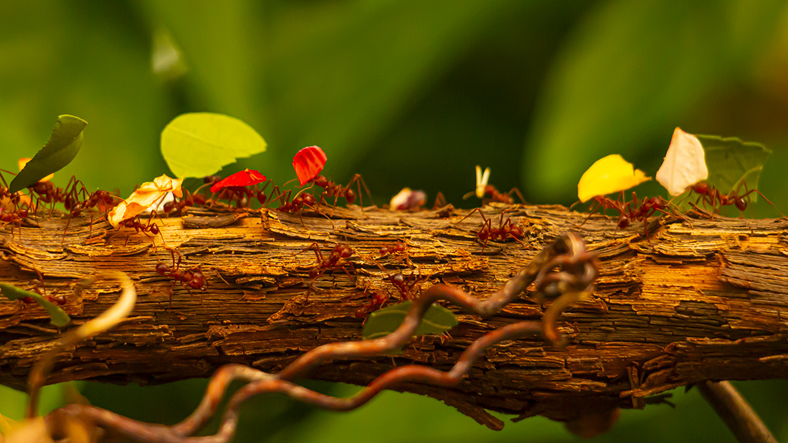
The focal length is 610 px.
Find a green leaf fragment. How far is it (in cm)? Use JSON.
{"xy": [207, 144], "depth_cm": 7.6}
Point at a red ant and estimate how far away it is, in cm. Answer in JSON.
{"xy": [633, 209], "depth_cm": 7.4}
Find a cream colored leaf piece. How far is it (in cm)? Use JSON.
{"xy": [145, 198], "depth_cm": 6.6}
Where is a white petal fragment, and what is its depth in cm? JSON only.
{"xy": [682, 163], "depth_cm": 7.1}
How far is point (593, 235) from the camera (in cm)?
6.8
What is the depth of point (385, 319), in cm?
5.4
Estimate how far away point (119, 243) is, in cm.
6.5
